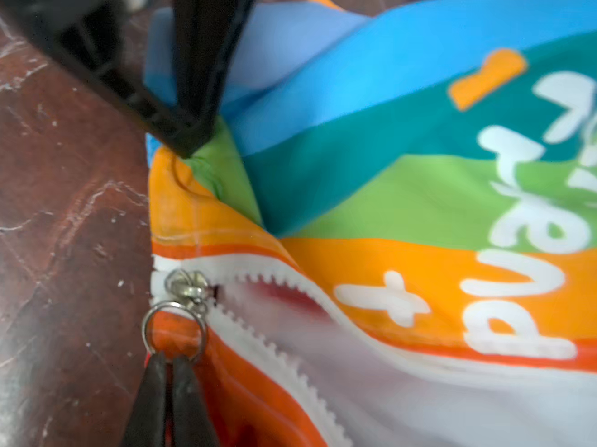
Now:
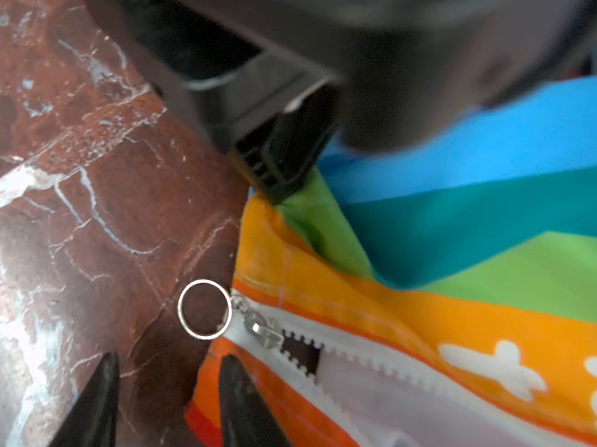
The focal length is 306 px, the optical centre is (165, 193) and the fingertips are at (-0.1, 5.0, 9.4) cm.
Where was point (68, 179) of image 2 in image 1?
out of view
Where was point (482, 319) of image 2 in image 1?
[366, 254]
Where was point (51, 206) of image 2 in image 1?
out of view
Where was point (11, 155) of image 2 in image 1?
out of view
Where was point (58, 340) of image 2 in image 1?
out of view
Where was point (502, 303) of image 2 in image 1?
[381, 237]
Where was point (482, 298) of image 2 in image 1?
[361, 235]
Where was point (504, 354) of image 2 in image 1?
[392, 283]
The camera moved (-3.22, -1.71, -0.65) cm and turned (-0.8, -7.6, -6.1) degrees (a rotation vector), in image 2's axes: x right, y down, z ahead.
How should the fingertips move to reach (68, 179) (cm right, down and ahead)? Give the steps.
In image 1: out of view, so can't triangulate
Estimated depth ≈ 12.4 cm
Right of the camera = (x − centre x) × depth ÷ focal length = (68 − 165) × 12.4 ÷ 306 = -3.9 cm
Down from the camera = (y − centre y) × depth ÷ focal length = (179 − 193) × 12.4 ÷ 306 = -0.6 cm
Offset = (right, down, depth) − fingertips = (-3.9, -0.6, 12.4) − (-0.1, 5.0, 9.4) = (-3.8, -5.6, 3.0) cm
If I closed now, would that point be between the fingertips? no
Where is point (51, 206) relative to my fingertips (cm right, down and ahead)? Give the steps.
In image 1: out of view, so can't triangulate
Estimated depth ≈ 12.2 cm
Right of the camera = (x − centre x) × depth ÷ focal length = (51 − 165) × 12.2 ÷ 306 = -4.5 cm
Down from the camera = (y − centre y) × depth ÷ focal length = (206 − 193) × 12.2 ÷ 306 = 0.5 cm
Offset = (right, down, depth) − fingertips = (-4.5, 0.5, 12.2) − (-0.1, 5.0, 9.4) = (-4.4, -4.5, 2.8) cm
If I closed now, would that point be between the fingertips? no
